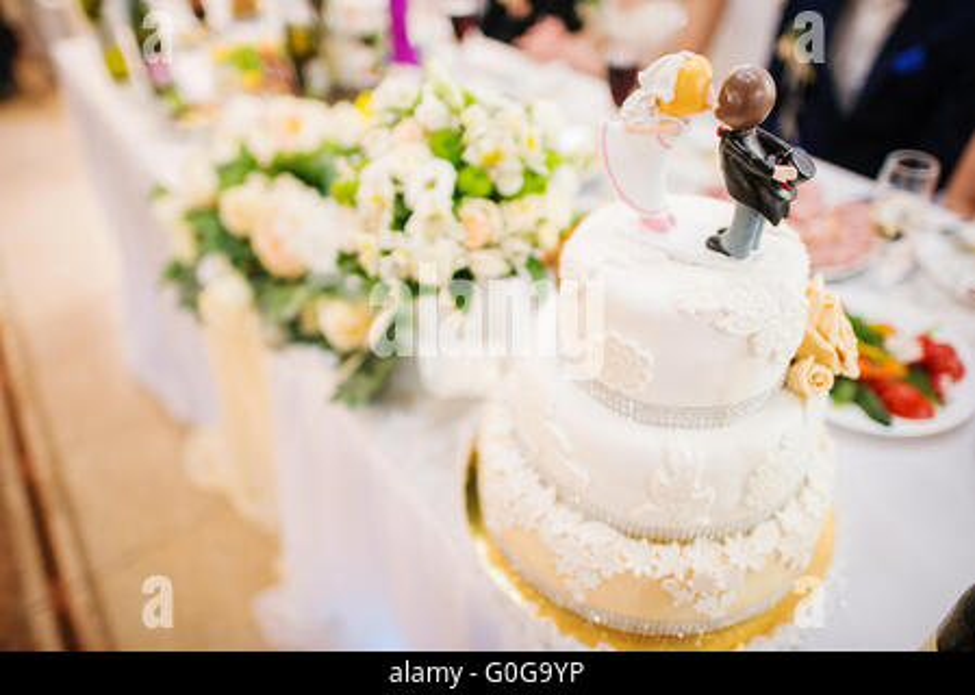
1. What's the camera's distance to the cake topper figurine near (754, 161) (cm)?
Depth: 53.5 cm.
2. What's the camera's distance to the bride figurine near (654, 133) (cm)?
Depth: 57.0 cm.
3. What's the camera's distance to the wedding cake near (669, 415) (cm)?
Depth: 62.3 cm.
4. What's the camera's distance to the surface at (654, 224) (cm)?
Depth: 62.5 cm.
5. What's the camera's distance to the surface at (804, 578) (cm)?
Depth: 71.3 cm.
